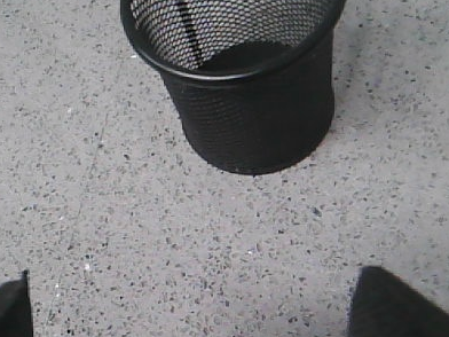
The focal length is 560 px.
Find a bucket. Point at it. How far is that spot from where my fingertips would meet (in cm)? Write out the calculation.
Where the fingertips would meet: pixel (196, 316), depth ≈ 11.7 cm
Bucket: pixel (242, 37), depth ≈ 30.9 cm
Ahead = object depth − fingertip depth = 30.9 − 11.7 = 19.2 cm
Right of the fingertips ≈ 2.6 cm
Down from the fingertips ≈ -10.1 cm
Total distance = √(ahead² + right² + down²) = √(19.2² + 2.6² + (-10.1)²) = 21.8 cm
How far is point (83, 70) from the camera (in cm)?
34.0
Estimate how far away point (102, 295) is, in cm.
27.8
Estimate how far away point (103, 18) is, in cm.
35.4
